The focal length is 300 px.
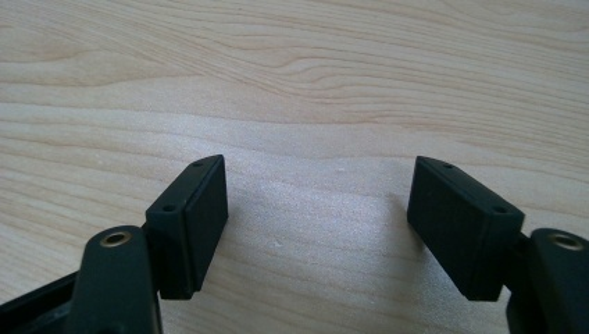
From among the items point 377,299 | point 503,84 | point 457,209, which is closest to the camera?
point 457,209

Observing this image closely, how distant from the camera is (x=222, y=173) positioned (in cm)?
8.7

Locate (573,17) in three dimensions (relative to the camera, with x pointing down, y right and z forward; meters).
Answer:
(-0.077, 0.145, 0.156)

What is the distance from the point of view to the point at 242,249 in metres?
0.100

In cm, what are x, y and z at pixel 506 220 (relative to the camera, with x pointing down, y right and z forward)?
(1.1, 4.3, 6.1)

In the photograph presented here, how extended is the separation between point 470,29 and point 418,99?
0.187 feet

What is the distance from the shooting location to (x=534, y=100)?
131 millimetres

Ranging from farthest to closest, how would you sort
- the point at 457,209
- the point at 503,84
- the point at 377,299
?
the point at 503,84 → the point at 377,299 → the point at 457,209

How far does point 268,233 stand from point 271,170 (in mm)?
24

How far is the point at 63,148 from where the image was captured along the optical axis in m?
0.117

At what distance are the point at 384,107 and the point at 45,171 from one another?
135 millimetres

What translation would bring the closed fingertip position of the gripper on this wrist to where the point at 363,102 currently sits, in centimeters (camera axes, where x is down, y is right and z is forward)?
(-3.4, 2.1, 1.7)

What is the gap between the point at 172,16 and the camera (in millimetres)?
154

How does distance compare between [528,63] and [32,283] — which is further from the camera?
[528,63]

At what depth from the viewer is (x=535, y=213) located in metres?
0.108

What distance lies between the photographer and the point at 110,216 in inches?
4.12

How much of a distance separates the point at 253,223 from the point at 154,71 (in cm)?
8.6

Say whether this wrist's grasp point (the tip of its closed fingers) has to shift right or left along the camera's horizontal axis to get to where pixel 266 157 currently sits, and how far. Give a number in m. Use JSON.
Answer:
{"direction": "left", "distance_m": 0.020}

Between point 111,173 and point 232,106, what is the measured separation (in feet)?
0.173

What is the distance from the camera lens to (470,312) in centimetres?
9.2

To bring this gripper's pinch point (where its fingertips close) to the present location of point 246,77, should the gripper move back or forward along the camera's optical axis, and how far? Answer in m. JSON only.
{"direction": "forward", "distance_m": 0.022}

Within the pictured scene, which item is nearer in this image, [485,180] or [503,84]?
[485,180]

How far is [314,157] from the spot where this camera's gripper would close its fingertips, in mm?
11

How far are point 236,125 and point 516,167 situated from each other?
0.363 ft

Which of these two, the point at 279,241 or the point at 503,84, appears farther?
the point at 503,84

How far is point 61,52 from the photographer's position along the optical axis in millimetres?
142

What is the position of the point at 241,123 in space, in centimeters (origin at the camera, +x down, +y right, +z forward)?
(-1.8, -2.2, 12.3)
